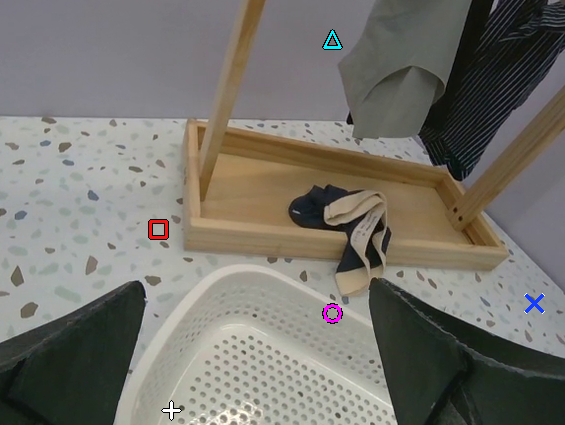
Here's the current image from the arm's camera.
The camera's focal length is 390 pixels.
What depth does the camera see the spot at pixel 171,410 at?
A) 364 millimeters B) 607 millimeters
A
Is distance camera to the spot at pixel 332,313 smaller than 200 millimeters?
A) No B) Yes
A
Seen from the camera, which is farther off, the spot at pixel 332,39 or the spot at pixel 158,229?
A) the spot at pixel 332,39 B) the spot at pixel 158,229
A
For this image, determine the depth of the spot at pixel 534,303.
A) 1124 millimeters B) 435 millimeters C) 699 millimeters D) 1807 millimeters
C
